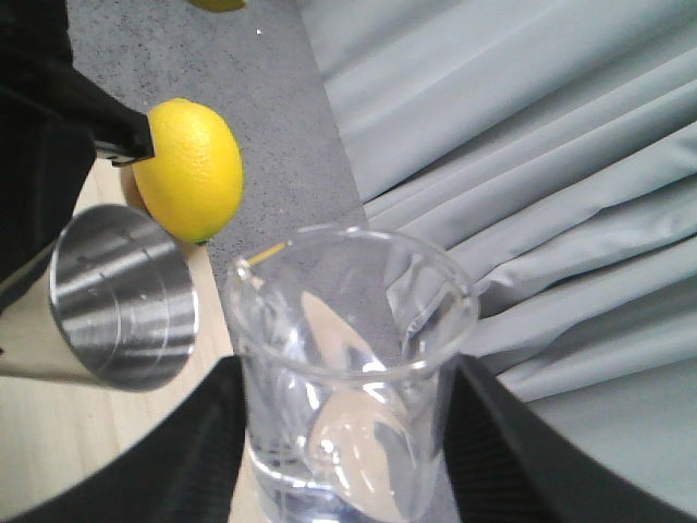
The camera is 0.232 m above the table.
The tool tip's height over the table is 0.174 m.
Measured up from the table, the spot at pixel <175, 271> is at 0.134 m.
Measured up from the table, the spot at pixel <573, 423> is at 0.125 m.
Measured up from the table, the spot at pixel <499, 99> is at 0.206 m.
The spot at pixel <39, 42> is 0.125 m above the table.
